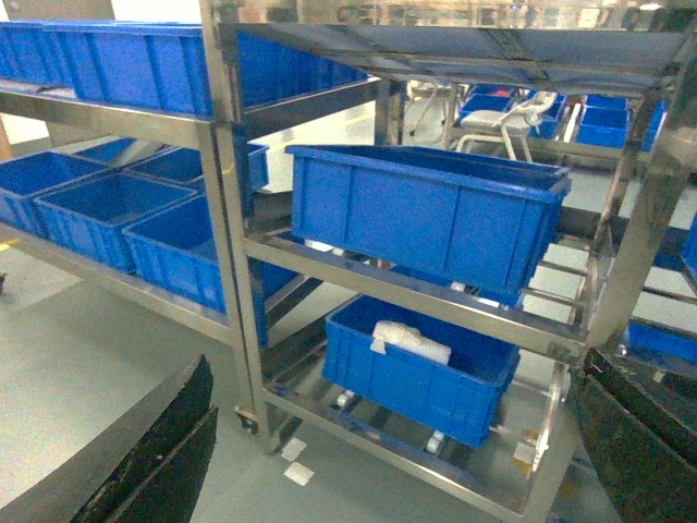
I want to know how far the spot at pixel (34,94) is from the camera. Round it.
111 centimeters
Please tell me the depth of the spot at pixel (73,262) as seen from the camera. Round it.
136 centimeters
Is the spot at pixel (161,445) more in the foreground than the spot at pixel (359,372)? Yes or no?
yes
